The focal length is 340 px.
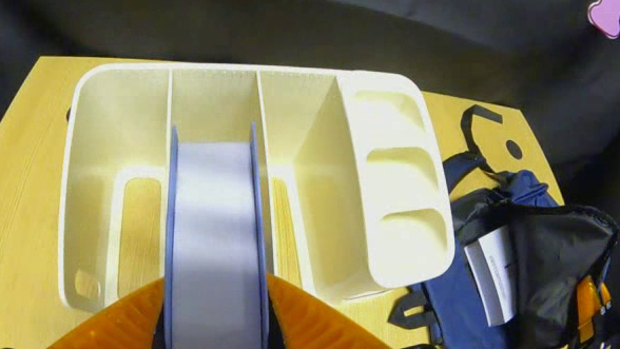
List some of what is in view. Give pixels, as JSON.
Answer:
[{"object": "white bookshelf", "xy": [257, 179]}]

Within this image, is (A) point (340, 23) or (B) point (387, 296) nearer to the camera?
(B) point (387, 296)

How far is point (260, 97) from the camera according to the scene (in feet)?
0.93

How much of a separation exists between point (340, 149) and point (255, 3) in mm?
288

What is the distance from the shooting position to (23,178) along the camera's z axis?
30.3 cm

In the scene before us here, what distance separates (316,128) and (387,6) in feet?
0.92

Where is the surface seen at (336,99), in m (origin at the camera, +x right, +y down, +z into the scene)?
(0.028, -0.080, 0.316)

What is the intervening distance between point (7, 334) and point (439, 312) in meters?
0.50

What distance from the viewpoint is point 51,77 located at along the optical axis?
0.40 metres

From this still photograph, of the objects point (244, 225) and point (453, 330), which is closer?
point (244, 225)

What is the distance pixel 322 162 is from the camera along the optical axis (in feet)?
1.17

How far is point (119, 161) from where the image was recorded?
0.33 m

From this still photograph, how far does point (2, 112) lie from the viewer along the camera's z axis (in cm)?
48.9

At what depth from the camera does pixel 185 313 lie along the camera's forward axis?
108mm

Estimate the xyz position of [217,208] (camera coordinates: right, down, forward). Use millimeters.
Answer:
(-39, 17, 140)

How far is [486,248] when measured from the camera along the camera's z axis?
1.415 ft

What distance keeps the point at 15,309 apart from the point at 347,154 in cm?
38.9

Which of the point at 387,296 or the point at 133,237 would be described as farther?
the point at 387,296
